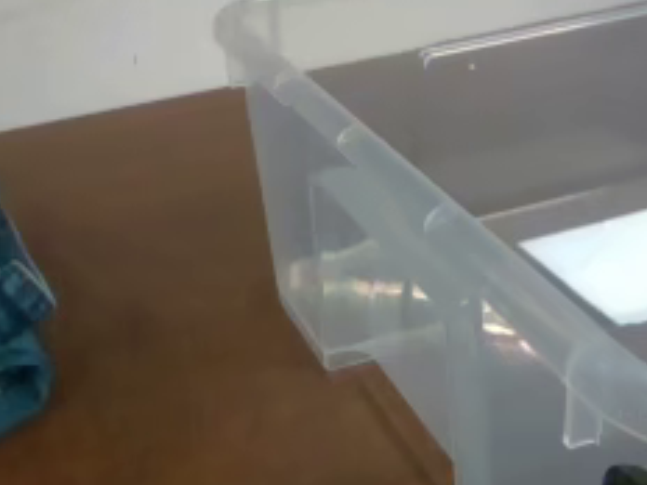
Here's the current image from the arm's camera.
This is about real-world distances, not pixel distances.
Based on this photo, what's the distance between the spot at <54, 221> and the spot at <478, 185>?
Looks like 22.7 centimetres.

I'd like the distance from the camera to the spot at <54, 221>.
About 49.3 centimetres.

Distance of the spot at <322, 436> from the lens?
It's 35.4 centimetres away.

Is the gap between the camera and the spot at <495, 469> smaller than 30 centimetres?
Yes.

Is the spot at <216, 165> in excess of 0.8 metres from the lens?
No.

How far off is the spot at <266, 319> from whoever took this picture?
41.7 centimetres.

